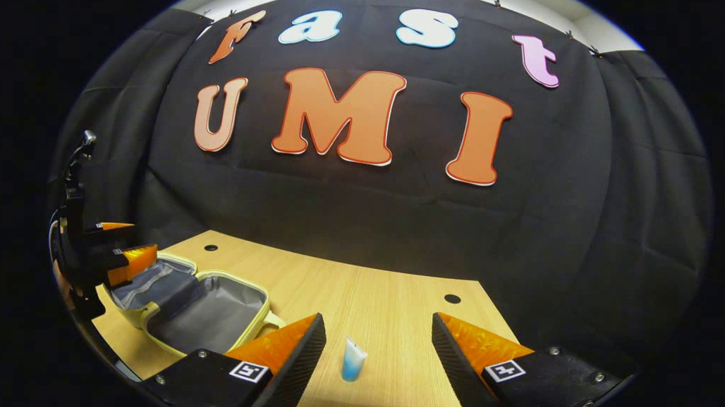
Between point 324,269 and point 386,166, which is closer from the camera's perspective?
point 386,166

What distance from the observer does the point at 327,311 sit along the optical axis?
0.49m

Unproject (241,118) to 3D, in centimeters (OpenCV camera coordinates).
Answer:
(-41.2, -33.2, 64.0)

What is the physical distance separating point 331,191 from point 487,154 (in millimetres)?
470

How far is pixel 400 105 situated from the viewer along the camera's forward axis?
22.24 inches

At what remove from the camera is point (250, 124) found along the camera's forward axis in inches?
25.20

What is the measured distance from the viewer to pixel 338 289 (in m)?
0.60

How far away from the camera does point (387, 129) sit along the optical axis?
1.919ft

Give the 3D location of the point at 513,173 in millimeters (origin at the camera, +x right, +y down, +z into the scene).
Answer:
(439, -108, 551)

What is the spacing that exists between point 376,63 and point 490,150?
0.44m

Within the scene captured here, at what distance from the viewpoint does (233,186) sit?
71.9 cm

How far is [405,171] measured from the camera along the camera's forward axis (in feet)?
2.01

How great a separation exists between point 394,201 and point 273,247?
1.581 feet

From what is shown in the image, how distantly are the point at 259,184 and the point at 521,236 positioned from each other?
34.90 inches

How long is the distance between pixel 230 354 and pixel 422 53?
781 millimetres

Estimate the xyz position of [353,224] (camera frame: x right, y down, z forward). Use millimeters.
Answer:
(-27, 74, 689)

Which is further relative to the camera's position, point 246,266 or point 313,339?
point 246,266

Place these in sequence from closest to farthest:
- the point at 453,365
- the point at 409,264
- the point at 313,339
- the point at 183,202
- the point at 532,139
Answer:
the point at 453,365, the point at 313,339, the point at 532,139, the point at 409,264, the point at 183,202

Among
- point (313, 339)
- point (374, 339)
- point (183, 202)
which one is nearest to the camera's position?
point (313, 339)

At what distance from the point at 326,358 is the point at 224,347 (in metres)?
0.21

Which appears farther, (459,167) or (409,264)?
(409,264)

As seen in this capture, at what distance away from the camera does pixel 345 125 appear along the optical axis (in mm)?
598

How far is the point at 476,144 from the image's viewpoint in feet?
1.82
